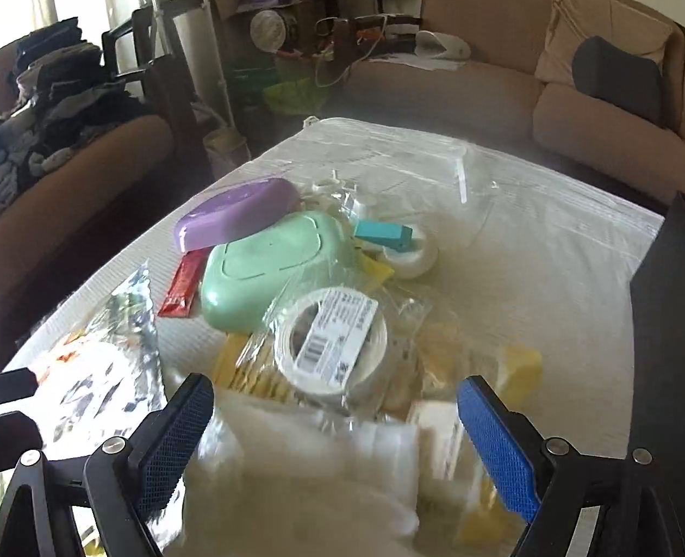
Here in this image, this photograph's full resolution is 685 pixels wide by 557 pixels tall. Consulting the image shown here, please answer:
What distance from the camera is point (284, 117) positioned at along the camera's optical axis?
114.6cm

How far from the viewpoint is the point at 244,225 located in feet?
0.905

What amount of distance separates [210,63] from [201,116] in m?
0.499

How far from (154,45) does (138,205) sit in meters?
0.930

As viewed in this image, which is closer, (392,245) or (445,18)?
(392,245)

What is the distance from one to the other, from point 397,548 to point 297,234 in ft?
0.711

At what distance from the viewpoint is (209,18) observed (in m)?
1.212

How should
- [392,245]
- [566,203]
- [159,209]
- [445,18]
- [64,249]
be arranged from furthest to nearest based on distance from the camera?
[445,18] → [159,209] → [64,249] → [566,203] → [392,245]

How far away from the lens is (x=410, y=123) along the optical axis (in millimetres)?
871

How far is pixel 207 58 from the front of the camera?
1.316 metres

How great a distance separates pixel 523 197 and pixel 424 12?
4.001 feet

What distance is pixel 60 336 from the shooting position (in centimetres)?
23.9

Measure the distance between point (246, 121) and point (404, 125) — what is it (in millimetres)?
714

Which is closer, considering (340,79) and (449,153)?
(449,153)

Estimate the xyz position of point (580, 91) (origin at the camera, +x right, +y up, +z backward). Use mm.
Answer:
(791, 618, -775)

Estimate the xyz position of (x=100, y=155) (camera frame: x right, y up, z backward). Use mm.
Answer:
(-572, 296, -609)

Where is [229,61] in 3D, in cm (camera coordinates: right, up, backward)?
(-54.0, 105.8, -131.9)

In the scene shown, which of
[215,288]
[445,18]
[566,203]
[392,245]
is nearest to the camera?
[215,288]

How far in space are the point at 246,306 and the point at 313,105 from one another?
100.2 cm

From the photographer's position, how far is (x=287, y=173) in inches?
16.04

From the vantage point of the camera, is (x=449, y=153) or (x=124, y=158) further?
(x=124, y=158)

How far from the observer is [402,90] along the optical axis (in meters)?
0.834

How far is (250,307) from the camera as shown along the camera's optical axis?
0.207 m
